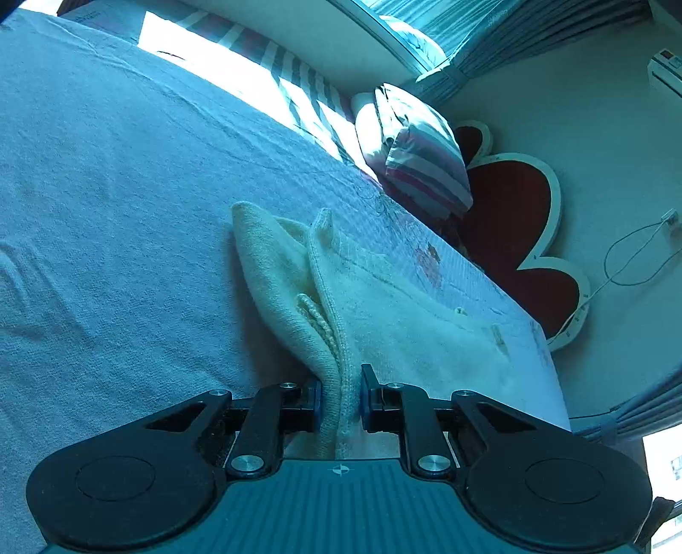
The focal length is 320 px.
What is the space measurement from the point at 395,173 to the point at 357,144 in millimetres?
224

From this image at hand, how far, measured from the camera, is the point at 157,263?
0.124 meters

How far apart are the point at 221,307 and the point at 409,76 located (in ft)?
6.014

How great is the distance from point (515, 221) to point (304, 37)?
1.362 metres

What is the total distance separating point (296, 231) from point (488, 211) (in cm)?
148.4

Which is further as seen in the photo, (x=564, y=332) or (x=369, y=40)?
(x=369, y=40)

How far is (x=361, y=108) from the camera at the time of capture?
132.8 centimetres

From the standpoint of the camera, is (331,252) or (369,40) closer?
(331,252)

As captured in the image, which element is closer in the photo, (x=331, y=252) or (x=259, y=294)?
(x=259, y=294)

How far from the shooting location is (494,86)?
55.66 inches

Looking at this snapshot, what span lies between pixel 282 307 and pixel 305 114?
3.498 feet

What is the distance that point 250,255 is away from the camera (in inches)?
5.82

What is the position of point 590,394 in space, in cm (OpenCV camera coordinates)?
(96.0, 38.4, 90.2)

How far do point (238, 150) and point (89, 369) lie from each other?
0.578 feet

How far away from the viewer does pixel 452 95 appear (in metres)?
1.478

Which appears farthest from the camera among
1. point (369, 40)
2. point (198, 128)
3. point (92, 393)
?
point (369, 40)

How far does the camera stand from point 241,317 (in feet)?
0.476

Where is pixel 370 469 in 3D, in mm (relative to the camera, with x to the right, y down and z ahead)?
(6, 38, 62)

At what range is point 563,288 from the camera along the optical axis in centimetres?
105.7

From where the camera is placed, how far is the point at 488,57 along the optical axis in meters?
1.241

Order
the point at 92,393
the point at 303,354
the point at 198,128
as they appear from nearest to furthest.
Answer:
the point at 92,393, the point at 303,354, the point at 198,128

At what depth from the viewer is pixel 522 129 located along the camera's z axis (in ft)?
4.521

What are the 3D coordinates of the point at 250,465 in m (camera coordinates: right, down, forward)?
(-0.020, 0.038, 0.062)
